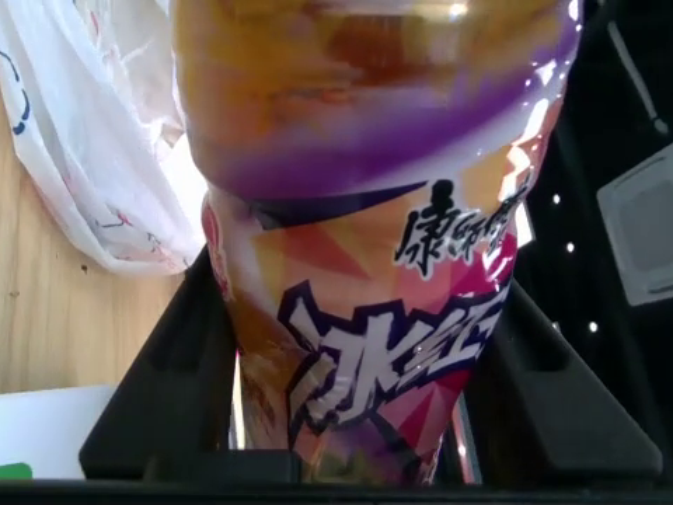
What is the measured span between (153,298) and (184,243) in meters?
0.082

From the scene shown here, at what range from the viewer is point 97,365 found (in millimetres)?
218

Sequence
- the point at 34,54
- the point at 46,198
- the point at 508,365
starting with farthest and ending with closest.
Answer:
the point at 46,198, the point at 34,54, the point at 508,365

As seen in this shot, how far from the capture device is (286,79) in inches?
2.25

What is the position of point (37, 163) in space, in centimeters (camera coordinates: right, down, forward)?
(-11.3, -3.3, 16.5)

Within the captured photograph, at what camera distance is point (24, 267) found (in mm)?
166

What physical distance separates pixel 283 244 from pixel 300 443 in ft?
0.153

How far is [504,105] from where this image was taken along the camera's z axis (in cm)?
6.2

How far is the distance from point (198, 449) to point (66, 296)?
0.539 feet

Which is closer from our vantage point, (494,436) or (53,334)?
(494,436)

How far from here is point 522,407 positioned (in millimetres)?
76

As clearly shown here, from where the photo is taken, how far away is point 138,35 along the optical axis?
0.359m

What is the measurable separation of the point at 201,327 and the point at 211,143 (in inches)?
1.52

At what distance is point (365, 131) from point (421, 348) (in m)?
0.040

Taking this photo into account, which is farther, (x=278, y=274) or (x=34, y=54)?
(x=34, y=54)

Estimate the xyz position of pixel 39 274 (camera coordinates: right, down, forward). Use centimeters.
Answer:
(-12.0, 0.9, 17.7)

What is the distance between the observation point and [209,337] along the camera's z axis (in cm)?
8.6

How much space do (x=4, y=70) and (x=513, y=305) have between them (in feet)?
0.563

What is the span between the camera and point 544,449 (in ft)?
0.225

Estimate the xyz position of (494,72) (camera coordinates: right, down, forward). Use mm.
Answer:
(20, -23, 59)

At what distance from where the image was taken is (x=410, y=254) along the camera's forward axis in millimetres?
70

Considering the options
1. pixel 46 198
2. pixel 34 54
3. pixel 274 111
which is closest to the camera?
pixel 274 111

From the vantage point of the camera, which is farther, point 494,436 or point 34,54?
point 34,54
